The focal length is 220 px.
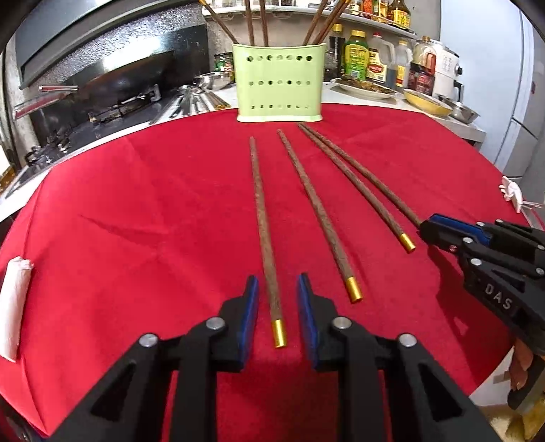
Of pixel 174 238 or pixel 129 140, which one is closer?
pixel 174 238

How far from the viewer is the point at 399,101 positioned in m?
0.55

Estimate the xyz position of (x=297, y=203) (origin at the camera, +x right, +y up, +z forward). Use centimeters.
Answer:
(2.2, 1.5, 18.5)

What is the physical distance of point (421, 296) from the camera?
11.9cm

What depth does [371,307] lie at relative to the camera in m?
0.12

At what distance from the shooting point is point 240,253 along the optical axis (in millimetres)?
150

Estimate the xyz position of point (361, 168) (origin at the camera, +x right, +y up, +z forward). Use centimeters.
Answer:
(9.7, 5.8, 22.0)

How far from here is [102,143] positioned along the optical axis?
0.35 metres

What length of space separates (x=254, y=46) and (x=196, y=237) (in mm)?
286

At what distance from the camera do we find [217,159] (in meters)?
0.24

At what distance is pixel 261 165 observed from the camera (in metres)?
0.23

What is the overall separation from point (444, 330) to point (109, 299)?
0.779ft

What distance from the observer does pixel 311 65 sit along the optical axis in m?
0.26

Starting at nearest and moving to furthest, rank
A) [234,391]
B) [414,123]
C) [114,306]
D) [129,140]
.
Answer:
[234,391] < [114,306] < [129,140] < [414,123]

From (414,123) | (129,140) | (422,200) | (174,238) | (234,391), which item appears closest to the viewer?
(234,391)

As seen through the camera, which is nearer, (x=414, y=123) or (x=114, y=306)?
(x=114, y=306)

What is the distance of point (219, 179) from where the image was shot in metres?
0.21

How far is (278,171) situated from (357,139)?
14.5 cm

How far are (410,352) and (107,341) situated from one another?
16.7 centimetres

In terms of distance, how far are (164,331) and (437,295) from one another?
0.18 meters

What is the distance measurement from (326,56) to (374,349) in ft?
2.90

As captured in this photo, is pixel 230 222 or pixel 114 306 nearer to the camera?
pixel 114 306

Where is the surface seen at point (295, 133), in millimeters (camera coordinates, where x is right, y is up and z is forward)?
(31, 123, 291)
